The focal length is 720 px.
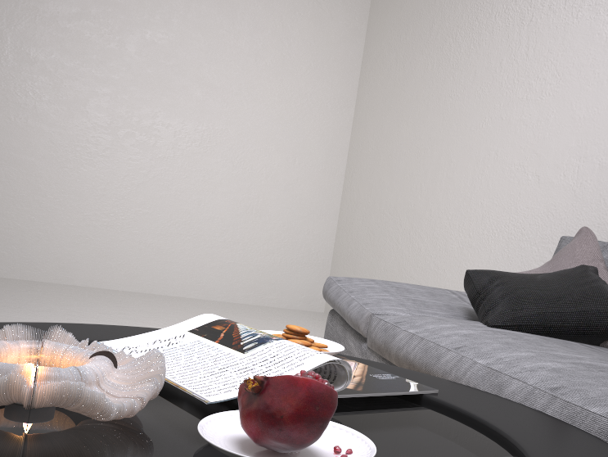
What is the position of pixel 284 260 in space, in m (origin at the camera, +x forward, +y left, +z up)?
(5.75, 0.15, -0.25)

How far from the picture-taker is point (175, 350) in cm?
98

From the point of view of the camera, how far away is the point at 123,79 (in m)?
5.34

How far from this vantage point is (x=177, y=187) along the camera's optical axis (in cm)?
549

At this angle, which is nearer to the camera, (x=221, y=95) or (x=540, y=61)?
(x=540, y=61)

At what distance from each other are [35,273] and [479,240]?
10.5ft

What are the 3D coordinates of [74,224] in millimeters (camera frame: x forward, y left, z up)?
(5293, 1645, 28)

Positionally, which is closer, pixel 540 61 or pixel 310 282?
pixel 540 61

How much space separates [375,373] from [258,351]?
211 millimetres

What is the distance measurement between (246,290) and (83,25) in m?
2.28

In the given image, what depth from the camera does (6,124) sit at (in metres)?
5.13

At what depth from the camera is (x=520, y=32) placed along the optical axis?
11.9 feet

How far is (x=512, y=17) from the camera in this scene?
3.72 meters

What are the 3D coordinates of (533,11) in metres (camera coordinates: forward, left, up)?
(3.54, -1.14, 1.08)

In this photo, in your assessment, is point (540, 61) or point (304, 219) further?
point (304, 219)

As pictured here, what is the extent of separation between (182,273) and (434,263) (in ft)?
7.06

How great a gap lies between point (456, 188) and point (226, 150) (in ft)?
7.04

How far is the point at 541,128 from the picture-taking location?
3339 mm

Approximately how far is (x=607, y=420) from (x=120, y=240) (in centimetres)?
465

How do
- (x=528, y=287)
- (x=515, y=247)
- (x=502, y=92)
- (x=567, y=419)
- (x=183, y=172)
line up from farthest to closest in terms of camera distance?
(x=183, y=172)
(x=502, y=92)
(x=515, y=247)
(x=528, y=287)
(x=567, y=419)

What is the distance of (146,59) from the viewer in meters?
5.38

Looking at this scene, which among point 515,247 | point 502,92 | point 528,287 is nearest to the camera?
point 528,287

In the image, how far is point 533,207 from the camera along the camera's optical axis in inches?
130
